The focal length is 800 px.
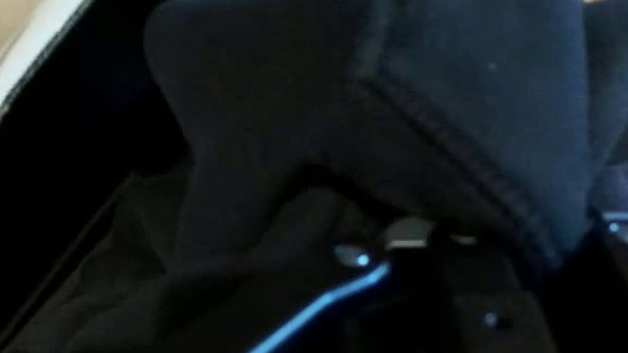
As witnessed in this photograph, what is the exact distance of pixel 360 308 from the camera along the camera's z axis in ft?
0.39

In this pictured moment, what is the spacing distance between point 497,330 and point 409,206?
0.05 m

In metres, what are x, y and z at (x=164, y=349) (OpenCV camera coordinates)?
(-0.019, 0.022, 0.103)

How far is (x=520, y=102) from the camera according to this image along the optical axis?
13.6cm

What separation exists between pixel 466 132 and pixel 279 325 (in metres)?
0.05

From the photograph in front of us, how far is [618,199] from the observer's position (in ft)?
0.48

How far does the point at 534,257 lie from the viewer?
132 millimetres

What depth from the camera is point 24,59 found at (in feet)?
0.84

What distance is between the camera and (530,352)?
94 mm

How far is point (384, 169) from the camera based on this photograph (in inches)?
5.63

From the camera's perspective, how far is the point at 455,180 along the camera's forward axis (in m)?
0.14

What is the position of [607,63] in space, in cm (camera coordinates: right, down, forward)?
(5.5, -2.1, 14.5)

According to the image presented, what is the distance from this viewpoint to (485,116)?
135mm

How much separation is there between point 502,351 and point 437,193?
1.87 inches

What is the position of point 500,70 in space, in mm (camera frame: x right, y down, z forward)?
(33, -19, 137)
